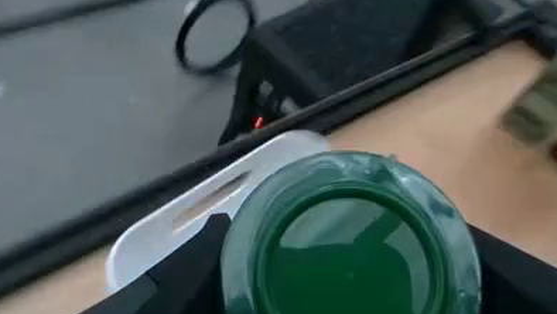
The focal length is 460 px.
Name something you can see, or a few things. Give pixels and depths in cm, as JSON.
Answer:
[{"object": "green-lidded spice jar", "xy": [349, 276], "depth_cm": 7.3}]

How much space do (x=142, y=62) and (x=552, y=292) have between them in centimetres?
152.2

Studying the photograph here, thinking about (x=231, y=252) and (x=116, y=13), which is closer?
(x=231, y=252)

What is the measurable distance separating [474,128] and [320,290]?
388 millimetres

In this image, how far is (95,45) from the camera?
1.471m

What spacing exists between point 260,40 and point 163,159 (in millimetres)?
602

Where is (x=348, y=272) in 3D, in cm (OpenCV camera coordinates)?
(1.1, 1.8, 7.3)

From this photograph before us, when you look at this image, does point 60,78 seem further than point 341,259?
Yes

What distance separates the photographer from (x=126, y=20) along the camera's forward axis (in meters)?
1.565

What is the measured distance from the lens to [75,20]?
151.5 centimetres

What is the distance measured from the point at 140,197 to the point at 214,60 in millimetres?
1249

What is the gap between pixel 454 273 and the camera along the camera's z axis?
0.072 metres

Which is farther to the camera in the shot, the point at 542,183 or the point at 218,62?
the point at 218,62

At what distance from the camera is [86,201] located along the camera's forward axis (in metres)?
1.181

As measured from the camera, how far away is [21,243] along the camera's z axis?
0.849ft

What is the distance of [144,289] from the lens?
69mm

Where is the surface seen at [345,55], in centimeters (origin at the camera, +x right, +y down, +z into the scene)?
(12.4, -18.6, 84.4)

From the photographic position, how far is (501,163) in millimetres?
399
